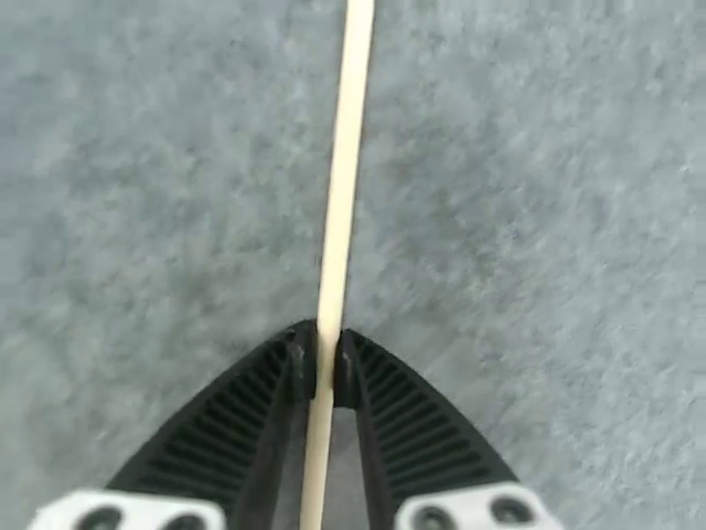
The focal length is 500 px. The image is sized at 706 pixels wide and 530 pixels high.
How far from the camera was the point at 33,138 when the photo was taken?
8.6cm

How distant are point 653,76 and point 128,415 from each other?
0.521 feet

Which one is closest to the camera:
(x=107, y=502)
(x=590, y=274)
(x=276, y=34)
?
(x=107, y=502)

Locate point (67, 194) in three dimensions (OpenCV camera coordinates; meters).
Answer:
(-0.053, -0.013, 0.090)

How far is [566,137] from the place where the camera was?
0.431 feet

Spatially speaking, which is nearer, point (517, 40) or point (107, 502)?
point (107, 502)

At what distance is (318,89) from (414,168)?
0.093 feet

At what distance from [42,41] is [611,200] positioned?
0.461 feet

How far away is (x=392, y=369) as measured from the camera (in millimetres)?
109

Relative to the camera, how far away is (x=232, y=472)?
83 mm

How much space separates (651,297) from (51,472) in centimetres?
17.0

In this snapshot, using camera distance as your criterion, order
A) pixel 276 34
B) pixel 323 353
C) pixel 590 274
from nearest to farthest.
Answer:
pixel 276 34 < pixel 323 353 < pixel 590 274

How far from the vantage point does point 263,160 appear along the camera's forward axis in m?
0.102

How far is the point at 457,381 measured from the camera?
137 millimetres

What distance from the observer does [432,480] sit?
0.083m

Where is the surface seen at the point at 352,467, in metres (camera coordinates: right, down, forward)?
(-0.003, 0.052, 0.129)

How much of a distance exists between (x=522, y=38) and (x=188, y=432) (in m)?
0.113

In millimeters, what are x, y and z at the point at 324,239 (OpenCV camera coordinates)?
(-9, -6, 111)

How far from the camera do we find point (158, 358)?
0.103 metres

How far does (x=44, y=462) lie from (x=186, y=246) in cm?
5.2

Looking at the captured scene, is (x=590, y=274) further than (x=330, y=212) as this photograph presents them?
Yes

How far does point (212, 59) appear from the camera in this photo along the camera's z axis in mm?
94

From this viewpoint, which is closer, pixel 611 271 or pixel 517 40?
pixel 517 40
